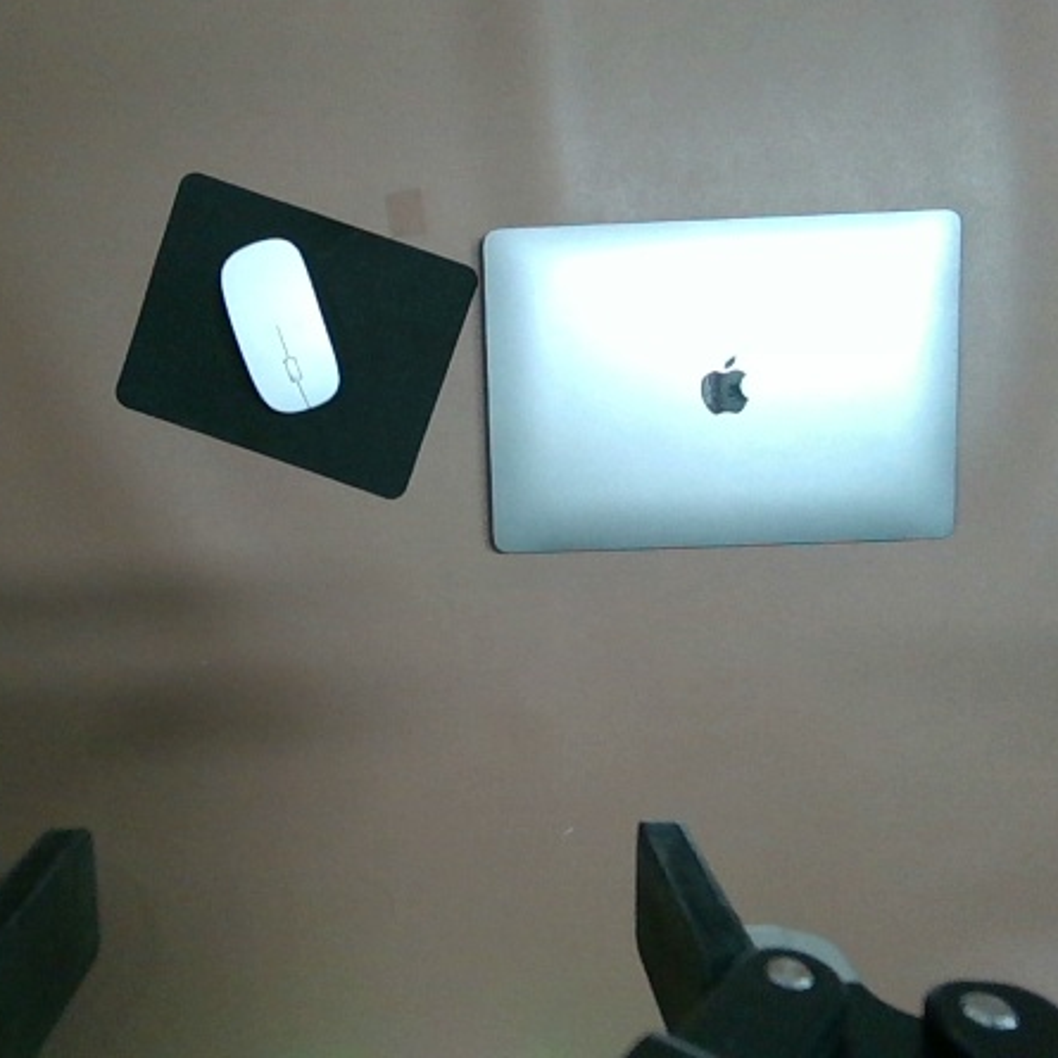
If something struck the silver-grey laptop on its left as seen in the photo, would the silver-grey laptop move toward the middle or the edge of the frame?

the edge

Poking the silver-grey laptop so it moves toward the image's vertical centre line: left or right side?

right

